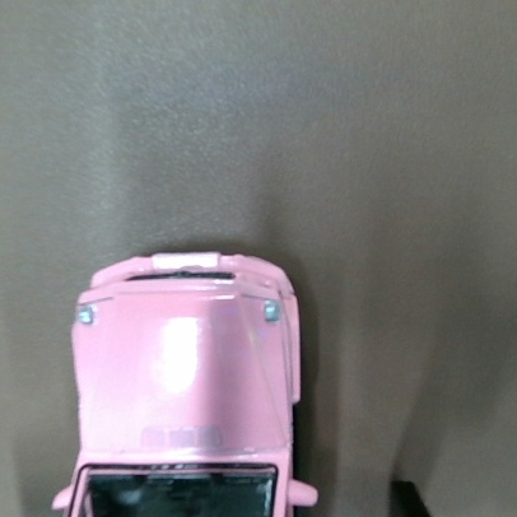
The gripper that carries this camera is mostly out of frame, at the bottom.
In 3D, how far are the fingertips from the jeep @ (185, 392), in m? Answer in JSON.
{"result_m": 0.07}
